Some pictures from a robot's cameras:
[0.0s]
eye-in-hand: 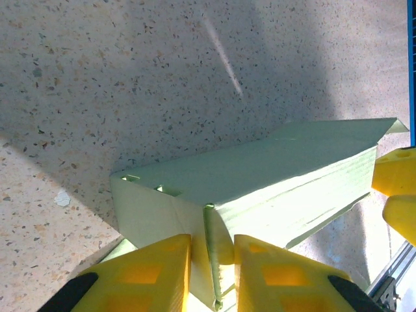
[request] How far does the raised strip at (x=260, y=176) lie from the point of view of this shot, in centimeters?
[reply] approximately 12cm
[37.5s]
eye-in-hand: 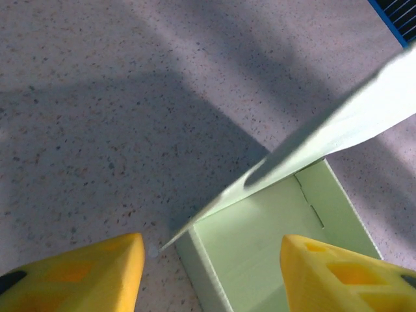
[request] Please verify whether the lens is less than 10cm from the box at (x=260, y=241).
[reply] no
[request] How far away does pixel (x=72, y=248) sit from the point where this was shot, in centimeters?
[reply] approximately 16cm
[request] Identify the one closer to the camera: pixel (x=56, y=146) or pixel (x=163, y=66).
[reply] pixel (x=56, y=146)
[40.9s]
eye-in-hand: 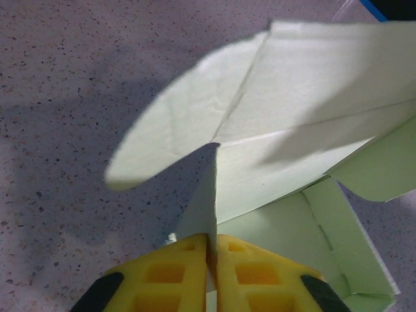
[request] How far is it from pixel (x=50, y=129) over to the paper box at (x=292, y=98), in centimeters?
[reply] approximately 21cm
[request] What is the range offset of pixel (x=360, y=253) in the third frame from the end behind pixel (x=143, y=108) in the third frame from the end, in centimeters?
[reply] approximately 22cm
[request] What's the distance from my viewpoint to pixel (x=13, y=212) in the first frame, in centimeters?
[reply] approximately 13cm
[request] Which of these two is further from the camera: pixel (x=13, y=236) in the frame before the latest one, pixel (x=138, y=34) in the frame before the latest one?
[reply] pixel (x=138, y=34) in the frame before the latest one
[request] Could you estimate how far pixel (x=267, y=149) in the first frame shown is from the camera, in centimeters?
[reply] approximately 18cm
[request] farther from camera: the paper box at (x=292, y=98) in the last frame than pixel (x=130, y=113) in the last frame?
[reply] no
